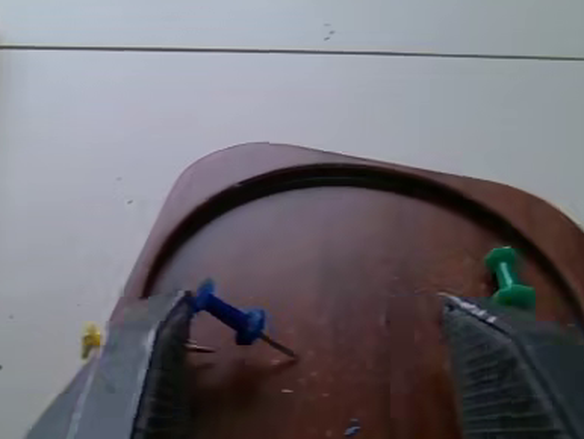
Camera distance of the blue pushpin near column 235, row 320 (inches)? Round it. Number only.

4

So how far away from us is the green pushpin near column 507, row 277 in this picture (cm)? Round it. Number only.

12

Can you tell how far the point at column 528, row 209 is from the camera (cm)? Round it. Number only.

14

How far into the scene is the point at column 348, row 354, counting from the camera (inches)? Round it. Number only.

4

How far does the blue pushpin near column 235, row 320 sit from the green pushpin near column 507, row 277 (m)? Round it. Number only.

0.06

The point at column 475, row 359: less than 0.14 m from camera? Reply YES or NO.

YES

